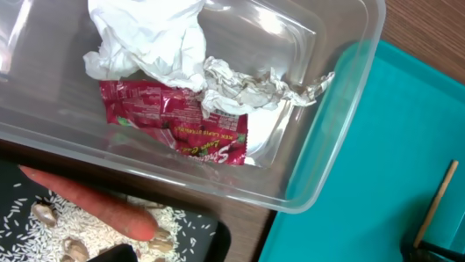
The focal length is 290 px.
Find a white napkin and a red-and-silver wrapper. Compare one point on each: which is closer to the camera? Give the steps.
White napkin: pixel (150, 35), depth ≈ 23.9 cm
Red-and-silver wrapper: pixel (182, 132), depth ≈ 26.9 cm
Comparison: 23.9 < 26.9
Closer: white napkin
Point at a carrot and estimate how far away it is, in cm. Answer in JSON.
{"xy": [96, 207], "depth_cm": 26.1}
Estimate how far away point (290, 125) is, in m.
0.322
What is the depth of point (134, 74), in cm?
25.5
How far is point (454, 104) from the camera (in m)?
0.376
